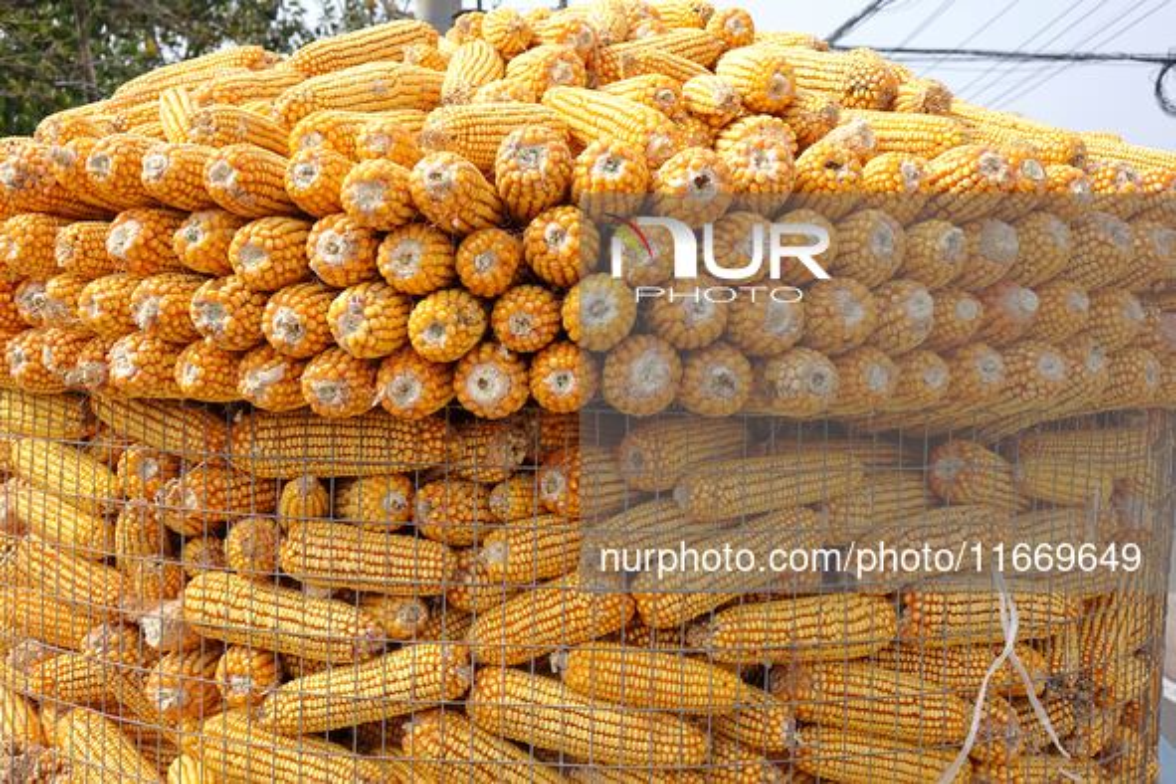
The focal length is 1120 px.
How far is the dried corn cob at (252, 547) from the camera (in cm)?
265.4
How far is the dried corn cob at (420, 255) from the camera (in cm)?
229.7
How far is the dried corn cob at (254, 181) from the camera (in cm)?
242.8
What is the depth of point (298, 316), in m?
2.361
